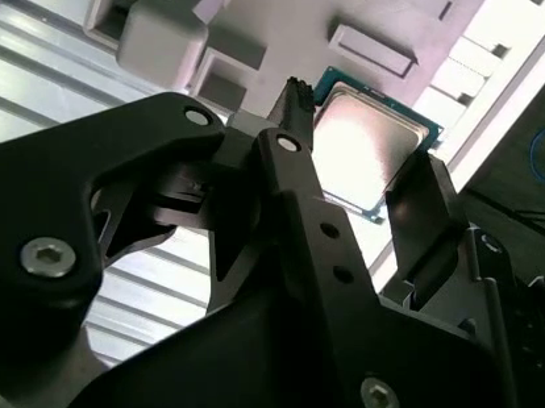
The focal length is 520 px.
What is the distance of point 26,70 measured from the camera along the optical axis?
37.7cm

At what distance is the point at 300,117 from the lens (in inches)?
5.42

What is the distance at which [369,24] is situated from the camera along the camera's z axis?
0.323m

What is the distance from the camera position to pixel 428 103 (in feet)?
1.172

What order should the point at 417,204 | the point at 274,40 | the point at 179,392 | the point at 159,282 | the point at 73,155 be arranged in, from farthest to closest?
the point at 159,282 > the point at 274,40 > the point at 417,204 > the point at 73,155 > the point at 179,392

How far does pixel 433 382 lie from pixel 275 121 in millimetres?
84

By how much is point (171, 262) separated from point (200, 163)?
1.212 feet

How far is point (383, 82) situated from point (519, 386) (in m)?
0.291

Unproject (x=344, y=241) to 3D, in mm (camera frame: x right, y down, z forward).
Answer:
(13, 7, 91)

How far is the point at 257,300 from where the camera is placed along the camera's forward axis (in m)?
0.083

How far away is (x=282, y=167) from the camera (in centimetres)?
10.6

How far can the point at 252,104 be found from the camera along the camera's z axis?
0.366 meters

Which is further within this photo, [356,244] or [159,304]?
[159,304]

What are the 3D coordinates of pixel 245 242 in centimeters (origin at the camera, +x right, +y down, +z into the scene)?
(-0.6, 0.8, 11.3)

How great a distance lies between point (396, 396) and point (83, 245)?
4.6cm

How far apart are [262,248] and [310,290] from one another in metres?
0.022

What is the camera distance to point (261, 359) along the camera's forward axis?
0.241ft

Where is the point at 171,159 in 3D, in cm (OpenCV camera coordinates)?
(-2.0, -0.9, 10.6)

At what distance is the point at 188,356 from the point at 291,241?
0.089 feet

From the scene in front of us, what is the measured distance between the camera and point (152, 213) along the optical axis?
0.116 meters

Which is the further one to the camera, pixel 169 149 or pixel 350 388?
pixel 169 149

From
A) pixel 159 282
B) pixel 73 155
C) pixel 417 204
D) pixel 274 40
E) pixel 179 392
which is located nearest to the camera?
pixel 179 392
